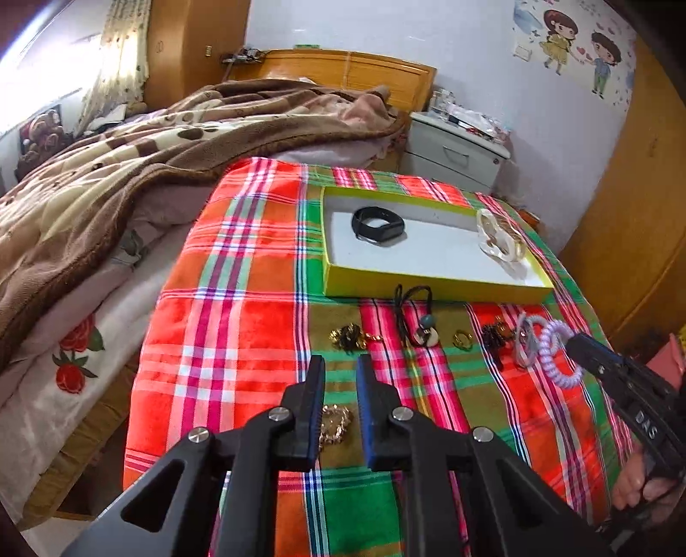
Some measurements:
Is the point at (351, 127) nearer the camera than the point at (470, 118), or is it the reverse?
point at (351, 127)
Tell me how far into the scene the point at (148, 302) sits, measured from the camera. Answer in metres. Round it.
0.33
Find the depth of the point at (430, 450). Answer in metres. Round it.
0.06
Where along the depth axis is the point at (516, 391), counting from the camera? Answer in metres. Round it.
0.18
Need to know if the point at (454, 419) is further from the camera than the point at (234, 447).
yes
